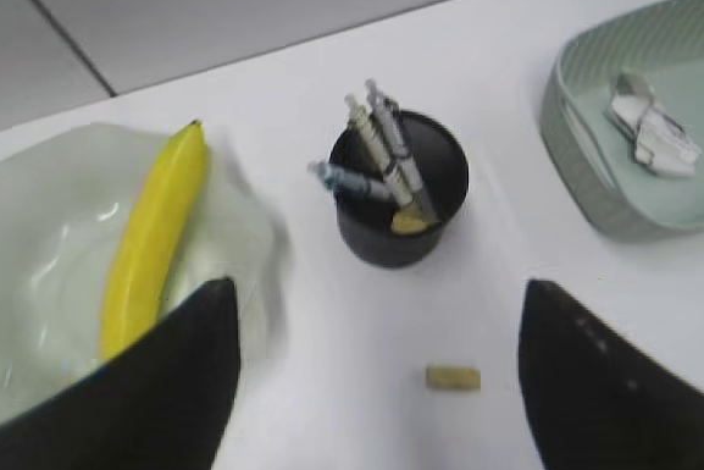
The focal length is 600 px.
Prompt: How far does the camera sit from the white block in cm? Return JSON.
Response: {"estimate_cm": null}

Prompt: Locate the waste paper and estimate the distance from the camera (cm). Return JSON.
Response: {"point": [652, 122], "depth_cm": 44.3}

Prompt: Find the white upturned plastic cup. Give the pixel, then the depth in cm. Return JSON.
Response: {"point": null, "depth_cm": null}

